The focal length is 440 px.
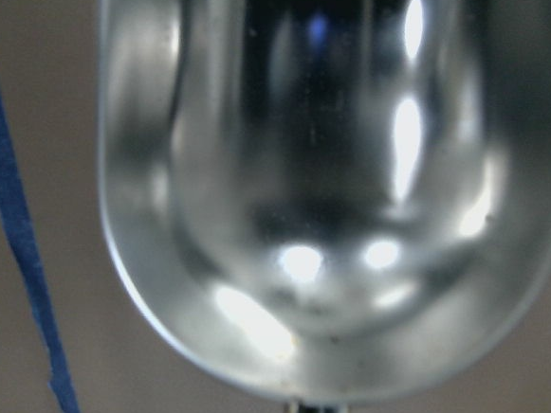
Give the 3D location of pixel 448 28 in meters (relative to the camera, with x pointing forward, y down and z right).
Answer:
(0.093, -0.038, 0.037)

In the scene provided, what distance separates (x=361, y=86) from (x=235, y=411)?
0.155 m

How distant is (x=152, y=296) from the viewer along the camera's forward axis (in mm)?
101

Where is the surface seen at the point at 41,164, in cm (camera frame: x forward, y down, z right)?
(14.2, -1.4, -7.6)

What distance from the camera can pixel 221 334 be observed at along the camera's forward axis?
0.317 ft

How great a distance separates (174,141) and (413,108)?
0.056 meters

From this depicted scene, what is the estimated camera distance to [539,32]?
101 millimetres

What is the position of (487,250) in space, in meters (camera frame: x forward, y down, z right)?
(0.101, 0.010, 0.049)

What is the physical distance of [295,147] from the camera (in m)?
0.099

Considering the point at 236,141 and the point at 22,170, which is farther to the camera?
the point at 22,170

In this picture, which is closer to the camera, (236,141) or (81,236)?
(236,141)

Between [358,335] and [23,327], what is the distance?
0.449 ft

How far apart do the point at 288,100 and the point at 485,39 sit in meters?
0.045

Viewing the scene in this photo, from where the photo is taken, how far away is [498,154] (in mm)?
101

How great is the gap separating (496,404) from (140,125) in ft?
0.660

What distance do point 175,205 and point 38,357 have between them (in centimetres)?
11.6

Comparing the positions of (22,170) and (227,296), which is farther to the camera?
(22,170)

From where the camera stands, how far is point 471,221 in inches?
3.94

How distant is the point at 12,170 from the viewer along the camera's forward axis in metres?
0.142

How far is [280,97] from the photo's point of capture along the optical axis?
95 mm

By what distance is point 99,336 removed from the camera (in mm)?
171
